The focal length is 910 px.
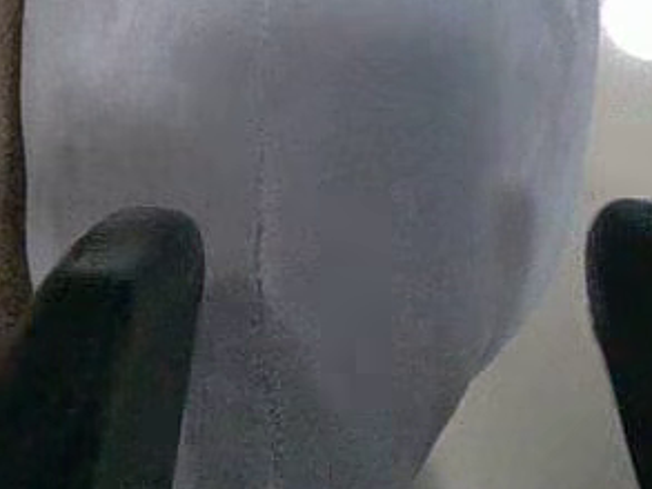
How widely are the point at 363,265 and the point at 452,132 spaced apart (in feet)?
0.074

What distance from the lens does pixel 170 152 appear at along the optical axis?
0.412 feet

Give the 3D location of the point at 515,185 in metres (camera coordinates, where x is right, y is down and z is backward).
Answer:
(0.029, -0.009, -0.136)

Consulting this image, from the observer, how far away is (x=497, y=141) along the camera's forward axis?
0.130 meters

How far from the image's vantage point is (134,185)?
13.0cm

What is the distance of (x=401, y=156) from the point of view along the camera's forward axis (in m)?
0.119

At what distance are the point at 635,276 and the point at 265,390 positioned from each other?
0.046 meters

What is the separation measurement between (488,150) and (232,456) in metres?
0.054

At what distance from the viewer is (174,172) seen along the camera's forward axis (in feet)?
0.410

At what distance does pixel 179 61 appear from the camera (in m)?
0.125

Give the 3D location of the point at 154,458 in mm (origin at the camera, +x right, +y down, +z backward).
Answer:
(-15, 19, -83)

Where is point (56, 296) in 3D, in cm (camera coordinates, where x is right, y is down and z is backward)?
(-2.3, 0.4, -7.8)

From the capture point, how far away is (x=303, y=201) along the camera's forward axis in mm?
117

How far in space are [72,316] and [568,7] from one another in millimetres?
117

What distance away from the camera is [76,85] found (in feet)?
0.462

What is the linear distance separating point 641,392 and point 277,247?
47 millimetres

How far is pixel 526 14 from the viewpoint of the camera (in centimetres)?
14.0

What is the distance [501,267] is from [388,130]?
3.0 cm
